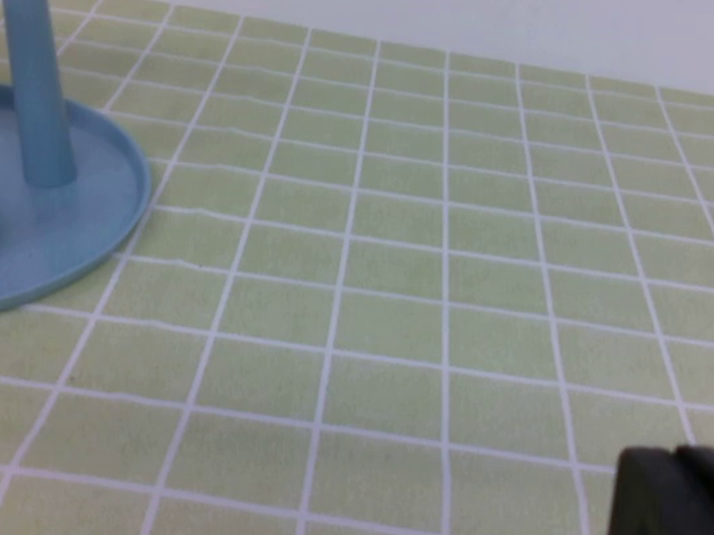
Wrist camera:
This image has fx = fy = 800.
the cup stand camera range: 14.9 in
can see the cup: NO
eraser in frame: NO
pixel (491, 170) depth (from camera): 18.2 in
